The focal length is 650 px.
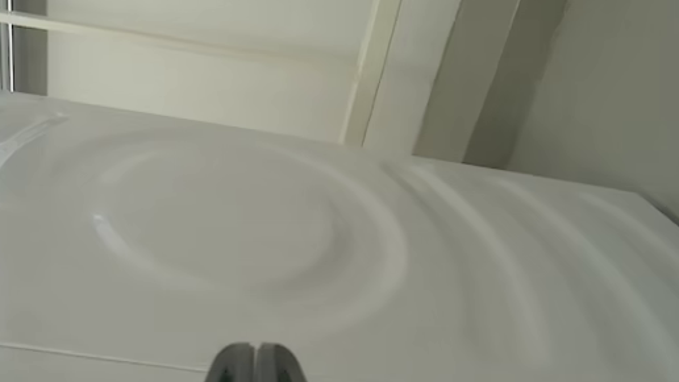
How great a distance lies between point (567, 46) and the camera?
0.956m

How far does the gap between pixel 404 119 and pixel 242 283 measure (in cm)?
78.9

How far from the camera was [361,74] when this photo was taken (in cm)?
102.4

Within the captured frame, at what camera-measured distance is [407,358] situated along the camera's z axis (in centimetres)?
35.7

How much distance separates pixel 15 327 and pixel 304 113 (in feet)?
2.639

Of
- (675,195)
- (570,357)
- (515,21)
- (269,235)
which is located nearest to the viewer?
(570,357)

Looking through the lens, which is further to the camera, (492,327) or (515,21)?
(515,21)

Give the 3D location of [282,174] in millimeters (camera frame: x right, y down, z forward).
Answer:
(-47, -13, 541)

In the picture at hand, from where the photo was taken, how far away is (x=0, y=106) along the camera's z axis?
0.543 metres

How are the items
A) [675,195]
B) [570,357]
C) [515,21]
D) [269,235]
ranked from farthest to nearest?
[515,21] > [675,195] > [269,235] > [570,357]

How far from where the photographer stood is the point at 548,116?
96.9cm

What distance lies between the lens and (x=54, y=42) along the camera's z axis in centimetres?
97.3

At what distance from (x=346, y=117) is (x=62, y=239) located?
2.332 ft

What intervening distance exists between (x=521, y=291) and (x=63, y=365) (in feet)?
0.979

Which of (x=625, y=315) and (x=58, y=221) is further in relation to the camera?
(x=625, y=315)

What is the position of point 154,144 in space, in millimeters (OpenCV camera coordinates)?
(-155, -39, 541)

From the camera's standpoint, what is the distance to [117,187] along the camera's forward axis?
462 millimetres

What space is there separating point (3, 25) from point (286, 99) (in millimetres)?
446

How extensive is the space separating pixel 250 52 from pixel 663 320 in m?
0.725

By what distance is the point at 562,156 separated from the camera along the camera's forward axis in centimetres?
90.6

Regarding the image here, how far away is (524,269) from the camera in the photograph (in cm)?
48.3

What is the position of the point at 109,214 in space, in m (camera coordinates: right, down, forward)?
(-0.154, 0.015, 0.425)

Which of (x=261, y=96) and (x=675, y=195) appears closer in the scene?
(x=675, y=195)
